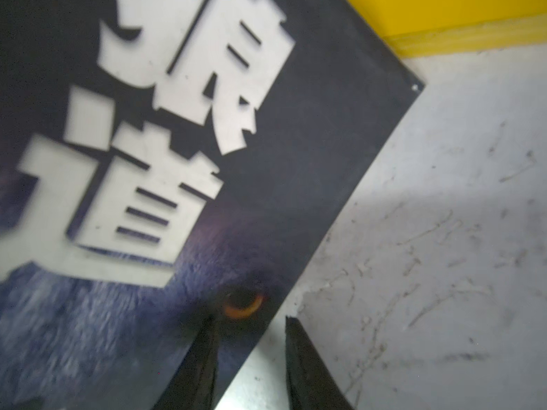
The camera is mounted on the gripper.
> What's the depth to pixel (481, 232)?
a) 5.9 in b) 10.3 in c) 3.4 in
c
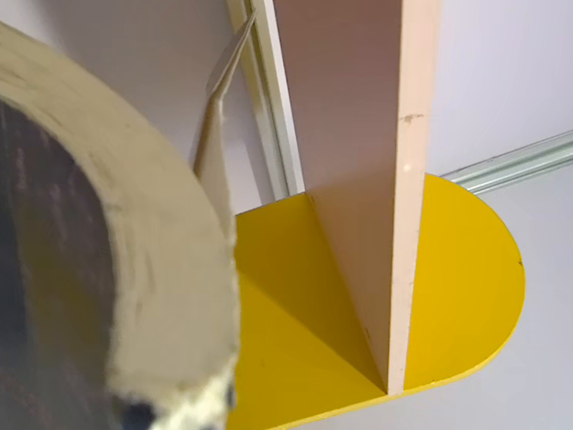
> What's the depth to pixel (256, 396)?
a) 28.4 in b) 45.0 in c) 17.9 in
c
